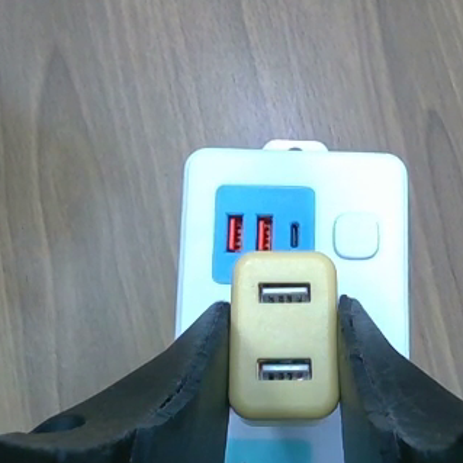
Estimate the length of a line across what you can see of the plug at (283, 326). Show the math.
Real size ≈ 3.8 cm
Edge pixels: (283, 253), (283, 418)
Size in the image = 418 - 253 = 165 px
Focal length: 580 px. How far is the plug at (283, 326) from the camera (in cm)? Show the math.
Depth = focal length * real size / size in the image = 580 * 3.8 / 165 = 13.4 cm
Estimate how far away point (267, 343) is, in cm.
13.3
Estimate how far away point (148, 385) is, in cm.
9.1
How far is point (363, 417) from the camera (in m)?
0.076
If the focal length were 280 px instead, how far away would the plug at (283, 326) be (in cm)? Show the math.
Depth = focal length * real size / size in the image = 280 * 3.8 / 165 = 6.4 cm
